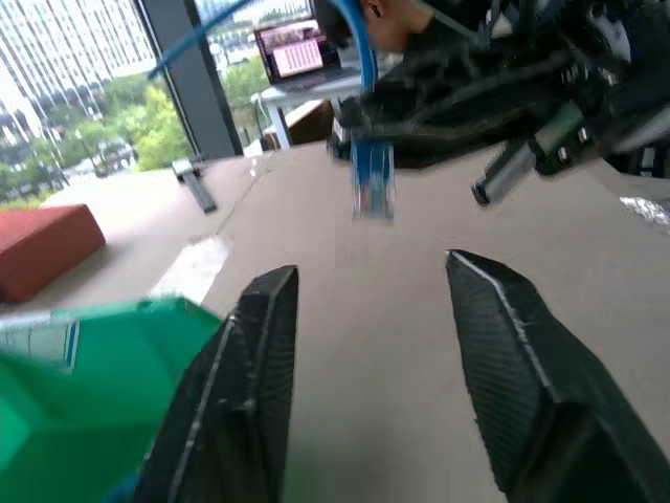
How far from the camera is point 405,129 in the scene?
0.102m

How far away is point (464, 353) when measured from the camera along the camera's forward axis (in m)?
0.092

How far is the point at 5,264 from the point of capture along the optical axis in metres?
0.392

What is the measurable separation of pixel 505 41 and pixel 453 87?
2.6 centimetres

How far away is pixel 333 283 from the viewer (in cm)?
32.0

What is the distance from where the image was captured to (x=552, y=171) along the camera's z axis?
0.390ft

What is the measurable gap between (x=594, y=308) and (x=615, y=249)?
64 mm

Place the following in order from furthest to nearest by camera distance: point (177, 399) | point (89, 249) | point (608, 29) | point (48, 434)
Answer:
1. point (89, 249)
2. point (48, 434)
3. point (608, 29)
4. point (177, 399)

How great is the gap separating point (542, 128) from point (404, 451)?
149 mm

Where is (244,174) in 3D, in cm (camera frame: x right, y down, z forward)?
(-13.8, -11.7, 61.6)

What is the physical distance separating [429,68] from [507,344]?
0.259 feet

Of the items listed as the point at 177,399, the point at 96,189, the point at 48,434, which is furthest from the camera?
the point at 96,189

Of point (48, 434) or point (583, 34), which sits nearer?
point (583, 34)

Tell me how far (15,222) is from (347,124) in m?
0.501

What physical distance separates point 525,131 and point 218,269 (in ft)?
1.037

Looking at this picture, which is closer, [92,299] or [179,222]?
[92,299]

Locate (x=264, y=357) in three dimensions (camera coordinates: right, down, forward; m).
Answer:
(-0.012, 0.017, 0.066)

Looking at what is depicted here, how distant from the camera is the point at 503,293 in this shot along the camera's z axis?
7.2cm

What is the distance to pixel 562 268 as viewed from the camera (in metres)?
0.270

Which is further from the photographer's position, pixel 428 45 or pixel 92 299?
pixel 92 299

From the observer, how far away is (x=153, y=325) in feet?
0.608

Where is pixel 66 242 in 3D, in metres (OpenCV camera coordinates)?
(-0.301, -0.011, 0.452)

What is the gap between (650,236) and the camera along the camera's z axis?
0.274m
